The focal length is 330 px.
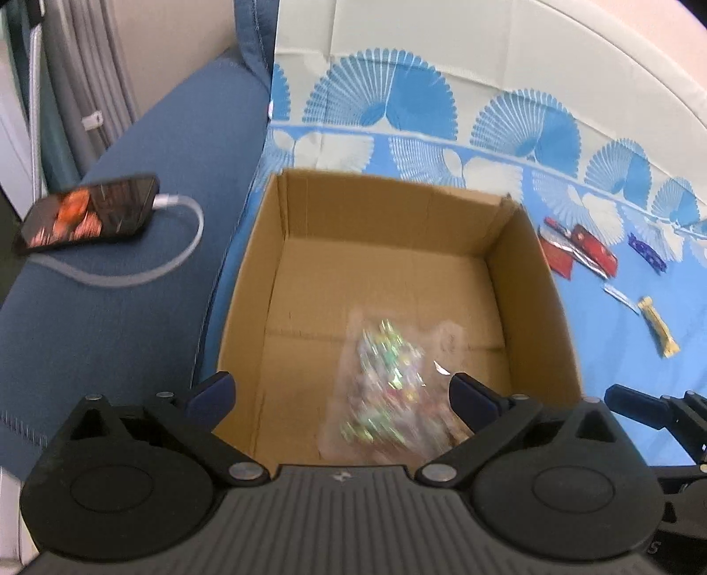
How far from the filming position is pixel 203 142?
1.112 feet

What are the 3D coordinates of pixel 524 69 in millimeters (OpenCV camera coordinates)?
(330, -416, 432)

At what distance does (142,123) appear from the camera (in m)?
0.333

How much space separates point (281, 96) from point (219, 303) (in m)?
0.375

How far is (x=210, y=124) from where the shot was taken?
1.187ft

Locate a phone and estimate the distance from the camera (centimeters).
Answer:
[89, 217], 21.6 centimeters

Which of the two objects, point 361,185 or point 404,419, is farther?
point 361,185

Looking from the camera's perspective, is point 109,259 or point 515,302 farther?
point 515,302

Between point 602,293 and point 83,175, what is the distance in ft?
3.593

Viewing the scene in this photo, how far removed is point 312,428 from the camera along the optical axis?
282 millimetres

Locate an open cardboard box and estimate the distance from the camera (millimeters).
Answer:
(389, 221), 373 millimeters

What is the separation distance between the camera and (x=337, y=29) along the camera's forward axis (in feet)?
1.374

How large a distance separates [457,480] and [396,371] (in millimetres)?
254

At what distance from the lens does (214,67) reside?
0.458 metres

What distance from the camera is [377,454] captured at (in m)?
0.266

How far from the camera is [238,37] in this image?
0.421 meters

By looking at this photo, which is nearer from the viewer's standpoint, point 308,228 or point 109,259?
point 109,259

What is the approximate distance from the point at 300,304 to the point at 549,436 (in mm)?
296

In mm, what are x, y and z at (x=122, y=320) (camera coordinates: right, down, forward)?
(-169, 19, 207)
